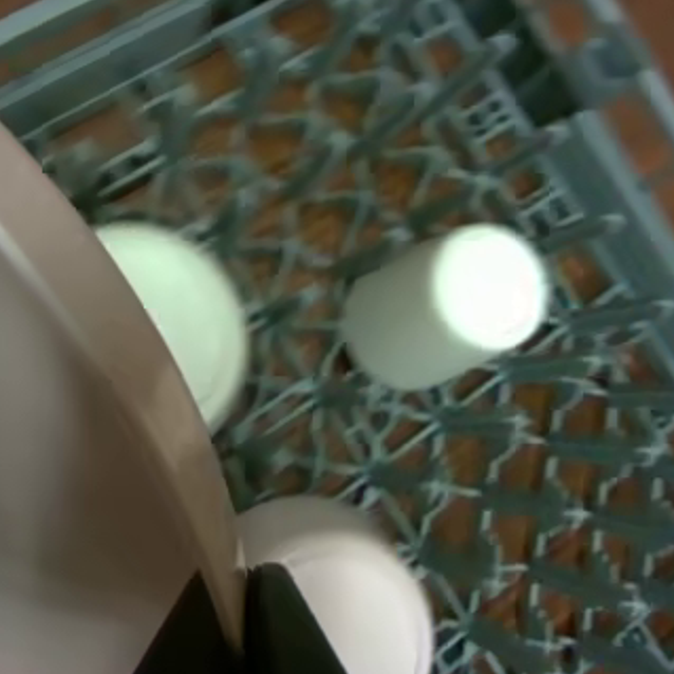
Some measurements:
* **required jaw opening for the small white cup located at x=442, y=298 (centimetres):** 6.1
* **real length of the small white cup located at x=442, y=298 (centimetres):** 10.4
